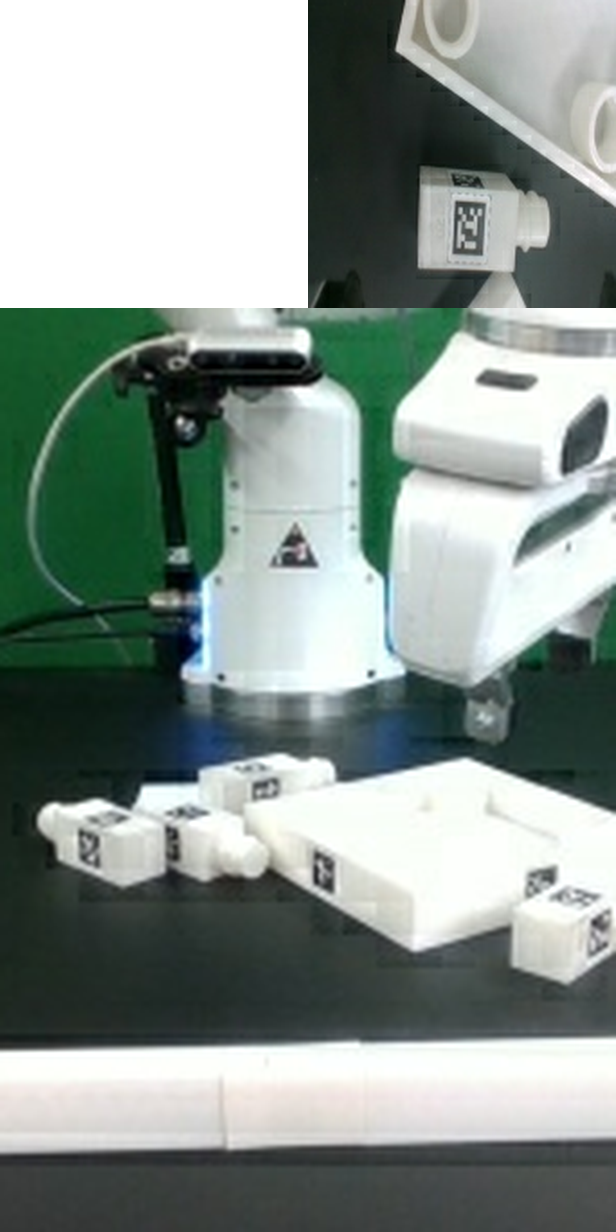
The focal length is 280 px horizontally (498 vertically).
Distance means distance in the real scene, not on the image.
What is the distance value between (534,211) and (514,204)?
18 millimetres

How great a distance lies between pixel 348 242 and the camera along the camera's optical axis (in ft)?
0.647

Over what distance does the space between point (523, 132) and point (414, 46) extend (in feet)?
0.238

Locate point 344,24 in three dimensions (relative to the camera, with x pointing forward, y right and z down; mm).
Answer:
(182, -75, -47)

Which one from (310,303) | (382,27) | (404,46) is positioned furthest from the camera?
(382,27)

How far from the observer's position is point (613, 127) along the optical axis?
0.201m

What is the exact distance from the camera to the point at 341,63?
184mm

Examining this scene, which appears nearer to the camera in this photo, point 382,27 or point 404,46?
point 404,46

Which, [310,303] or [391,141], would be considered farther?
[391,141]

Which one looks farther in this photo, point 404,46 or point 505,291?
point 505,291

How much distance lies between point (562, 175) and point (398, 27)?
135 mm

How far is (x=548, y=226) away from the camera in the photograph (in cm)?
19.5

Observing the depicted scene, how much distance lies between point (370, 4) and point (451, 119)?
0.068 m

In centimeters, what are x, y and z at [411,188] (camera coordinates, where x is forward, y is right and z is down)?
(20.0, -3.5, 1.4)

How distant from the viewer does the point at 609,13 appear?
207 mm

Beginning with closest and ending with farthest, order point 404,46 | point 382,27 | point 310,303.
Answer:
1. point 310,303
2. point 404,46
3. point 382,27

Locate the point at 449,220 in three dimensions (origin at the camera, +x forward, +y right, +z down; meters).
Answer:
(0.178, -0.008, 0.023)

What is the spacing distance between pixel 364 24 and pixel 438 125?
0.060m

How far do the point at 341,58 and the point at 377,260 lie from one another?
8.1 cm

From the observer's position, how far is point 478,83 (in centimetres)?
19.8

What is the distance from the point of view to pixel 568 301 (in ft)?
0.755

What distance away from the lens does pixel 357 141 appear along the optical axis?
0.626 ft

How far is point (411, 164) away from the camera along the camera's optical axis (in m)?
0.198
